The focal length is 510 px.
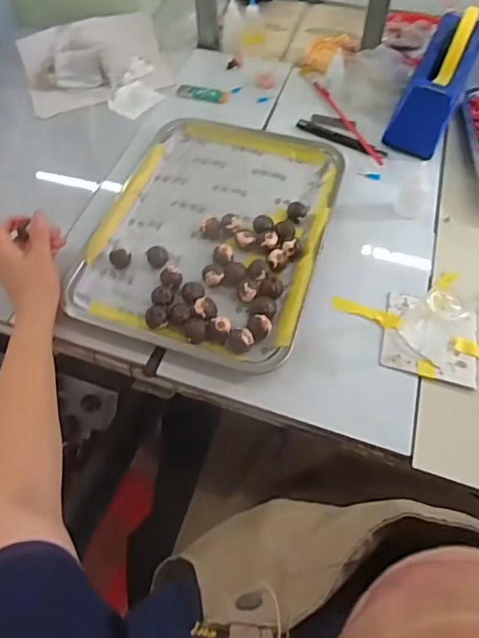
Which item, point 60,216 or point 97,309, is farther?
point 60,216

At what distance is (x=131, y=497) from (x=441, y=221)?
661 mm

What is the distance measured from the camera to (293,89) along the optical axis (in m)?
0.764

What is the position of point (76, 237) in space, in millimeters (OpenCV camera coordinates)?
(-199, -101, 599)

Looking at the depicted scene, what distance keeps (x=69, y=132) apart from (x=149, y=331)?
38.2 centimetres

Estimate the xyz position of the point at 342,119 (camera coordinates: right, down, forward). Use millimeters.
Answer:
(150, -295, 721)

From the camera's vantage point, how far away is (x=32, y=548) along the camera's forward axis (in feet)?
1.097

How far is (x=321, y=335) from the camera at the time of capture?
55.5cm

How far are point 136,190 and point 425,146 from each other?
390 millimetres

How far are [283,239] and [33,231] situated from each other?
0.282 m

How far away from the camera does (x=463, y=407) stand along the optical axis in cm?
51.1

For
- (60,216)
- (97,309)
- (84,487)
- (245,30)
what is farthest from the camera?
(245,30)

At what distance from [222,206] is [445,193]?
0.285 m

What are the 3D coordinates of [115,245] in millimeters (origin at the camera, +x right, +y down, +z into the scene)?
(-152, -91, 603)

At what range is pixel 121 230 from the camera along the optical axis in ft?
2.021

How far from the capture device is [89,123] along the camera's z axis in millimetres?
731

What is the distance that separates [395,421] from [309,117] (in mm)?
451

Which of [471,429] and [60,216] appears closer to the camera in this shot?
[471,429]

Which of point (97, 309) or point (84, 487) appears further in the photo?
point (84, 487)

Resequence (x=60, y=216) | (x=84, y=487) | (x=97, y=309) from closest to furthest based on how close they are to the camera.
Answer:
(x=97, y=309) < (x=60, y=216) < (x=84, y=487)

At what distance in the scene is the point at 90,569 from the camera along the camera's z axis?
84.2 centimetres

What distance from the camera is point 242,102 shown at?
0.749 meters

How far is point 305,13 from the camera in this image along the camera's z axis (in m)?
0.915
